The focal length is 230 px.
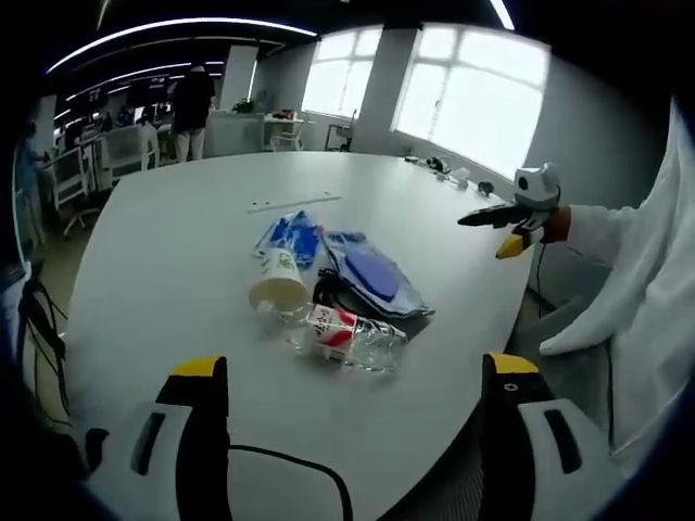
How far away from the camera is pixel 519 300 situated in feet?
1.482

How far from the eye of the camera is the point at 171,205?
44.1 centimetres

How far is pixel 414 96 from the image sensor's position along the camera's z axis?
231.5 centimetres

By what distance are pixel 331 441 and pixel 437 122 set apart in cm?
292.5

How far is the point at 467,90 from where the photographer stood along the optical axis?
182.5cm

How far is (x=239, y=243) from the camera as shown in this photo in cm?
39.2

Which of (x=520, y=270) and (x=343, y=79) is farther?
(x=343, y=79)

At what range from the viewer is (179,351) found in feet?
0.659

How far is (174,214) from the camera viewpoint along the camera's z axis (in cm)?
41.6

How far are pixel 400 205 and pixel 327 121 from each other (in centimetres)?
353.9

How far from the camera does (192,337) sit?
0.731 feet

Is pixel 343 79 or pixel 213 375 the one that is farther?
pixel 343 79

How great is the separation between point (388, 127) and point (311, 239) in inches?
113.68

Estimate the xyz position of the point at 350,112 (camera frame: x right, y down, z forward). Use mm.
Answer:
(-74, -2325, 3120)

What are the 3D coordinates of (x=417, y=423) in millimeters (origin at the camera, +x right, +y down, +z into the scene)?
(72, 189, 205)

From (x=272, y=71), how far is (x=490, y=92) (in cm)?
535.5

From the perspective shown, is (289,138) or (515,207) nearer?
(515,207)

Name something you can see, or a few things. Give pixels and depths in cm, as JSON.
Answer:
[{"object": "bench", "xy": [163, 261], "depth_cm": 30.1}, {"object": "plastic bottle", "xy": [348, 334], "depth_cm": 23.1}]
